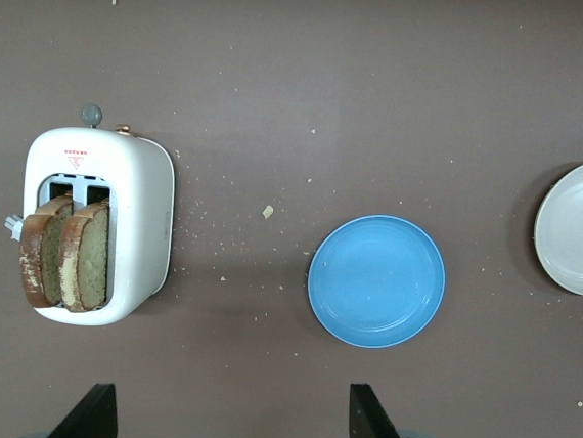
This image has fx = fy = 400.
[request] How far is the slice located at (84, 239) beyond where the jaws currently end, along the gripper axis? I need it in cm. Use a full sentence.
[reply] Looking down the gripper's axis, the fingertips are behind the slice located at (84, 239) by 21.8 cm.
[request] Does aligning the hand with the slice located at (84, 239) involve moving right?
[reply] nope
